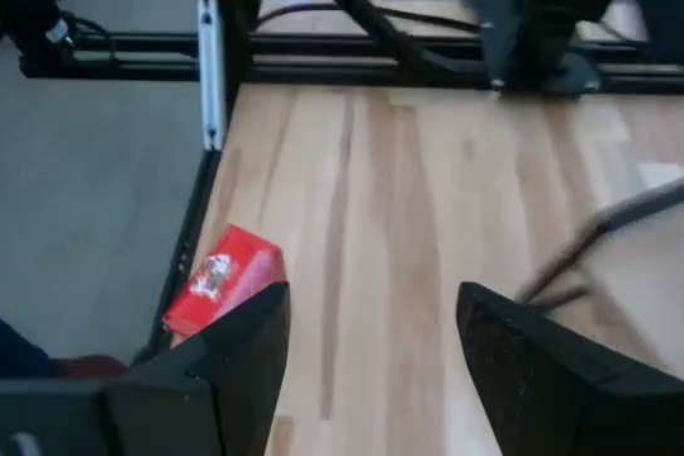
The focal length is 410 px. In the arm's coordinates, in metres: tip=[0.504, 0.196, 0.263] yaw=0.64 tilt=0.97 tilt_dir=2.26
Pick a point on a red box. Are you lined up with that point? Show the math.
Red box: pixel (243, 265)
Spot straight below the gripper: (374, 440)
Offset right in the image ≈ -0.079 m
Offset up in the image ≈ 0.085 m
Image right, in the arm's axes = (cos(yaw), sin(yaw)) = (cos(0.64), sin(0.64)) = (0.802, 0.597)
Image up, in the arm's axes = (-sin(yaw), cos(yaw)) = (-0.597, 0.802)
Move = offset right × image right + offset up × image up = -0.079 × (0.802, 0.597) + 0.085 × (-0.597, 0.802) = (-0.114, 0.021) m
Goal = tip + move = (0.504, 0.196) + (-0.114, 0.021) = (0.390, 0.217) m
Length of the move = √((-0.114)² + 0.021²) = 0.116 m
Lined up (within 0.02 m)? 0.116 ≥ 0.02, so no
